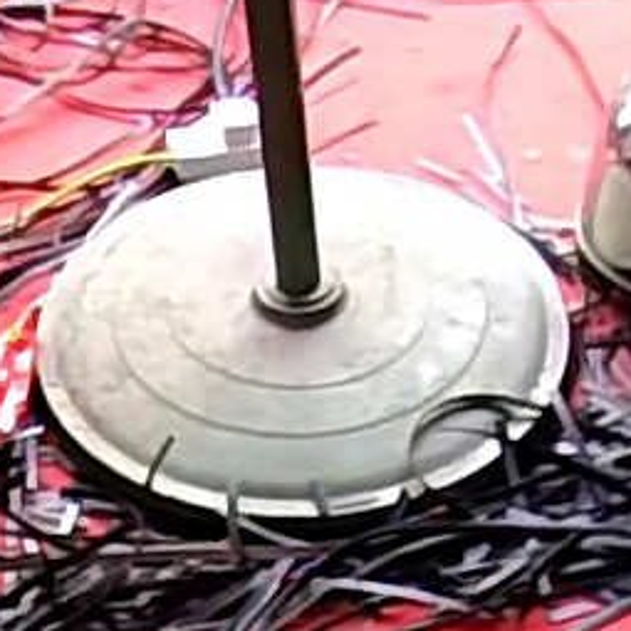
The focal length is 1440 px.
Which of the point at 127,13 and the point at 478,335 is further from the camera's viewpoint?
the point at 127,13

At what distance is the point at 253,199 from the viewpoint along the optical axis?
1290 mm

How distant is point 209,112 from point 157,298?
30.2 cm

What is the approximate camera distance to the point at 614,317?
1.244 meters

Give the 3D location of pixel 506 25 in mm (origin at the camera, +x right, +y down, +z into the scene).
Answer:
(209, -316, 1611)

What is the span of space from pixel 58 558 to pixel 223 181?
442 millimetres

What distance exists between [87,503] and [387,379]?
24.8 cm

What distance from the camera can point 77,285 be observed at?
4.069ft

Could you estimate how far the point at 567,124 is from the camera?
1504 mm

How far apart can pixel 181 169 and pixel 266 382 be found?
0.323 meters

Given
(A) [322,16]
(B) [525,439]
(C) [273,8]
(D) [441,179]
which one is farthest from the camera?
(A) [322,16]

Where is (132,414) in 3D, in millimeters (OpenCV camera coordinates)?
(-140, 75, 1093)

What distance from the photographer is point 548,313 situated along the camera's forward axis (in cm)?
119.9

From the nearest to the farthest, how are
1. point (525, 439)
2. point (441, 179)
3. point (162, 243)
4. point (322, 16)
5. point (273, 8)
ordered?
1. point (273, 8)
2. point (525, 439)
3. point (162, 243)
4. point (441, 179)
5. point (322, 16)

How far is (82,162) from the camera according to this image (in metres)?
1.410

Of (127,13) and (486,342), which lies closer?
(486,342)

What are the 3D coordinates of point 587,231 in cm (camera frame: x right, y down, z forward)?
(23.9, -7.3, 127.8)

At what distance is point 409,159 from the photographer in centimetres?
146.2

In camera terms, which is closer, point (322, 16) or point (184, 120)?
point (184, 120)

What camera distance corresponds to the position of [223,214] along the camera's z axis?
1.285 metres

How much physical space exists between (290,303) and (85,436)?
0.652 ft

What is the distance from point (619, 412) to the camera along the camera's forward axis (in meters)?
1.167

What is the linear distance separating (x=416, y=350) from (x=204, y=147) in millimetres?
374
